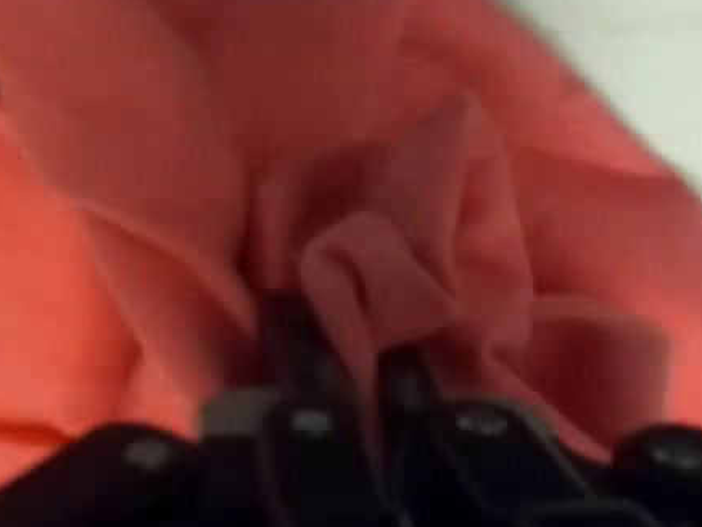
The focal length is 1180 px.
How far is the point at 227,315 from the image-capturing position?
17.9 centimetres

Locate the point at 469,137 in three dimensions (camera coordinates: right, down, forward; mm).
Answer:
(18, -20, 197)

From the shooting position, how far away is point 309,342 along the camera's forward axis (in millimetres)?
151

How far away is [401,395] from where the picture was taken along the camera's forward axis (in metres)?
0.142

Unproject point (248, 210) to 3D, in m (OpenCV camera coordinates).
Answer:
(-0.016, -0.008, 0.187)

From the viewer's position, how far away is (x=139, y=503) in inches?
4.41

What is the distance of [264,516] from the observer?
0.108 metres

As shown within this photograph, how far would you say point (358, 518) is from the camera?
0.106 metres

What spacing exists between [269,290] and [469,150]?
0.045m

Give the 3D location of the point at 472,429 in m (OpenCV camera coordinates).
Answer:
(0.012, 0.018, 0.132)

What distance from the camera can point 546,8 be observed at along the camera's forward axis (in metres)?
0.288

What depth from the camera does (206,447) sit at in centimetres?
12.9

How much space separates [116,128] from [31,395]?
129 mm

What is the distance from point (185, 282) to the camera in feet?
0.586
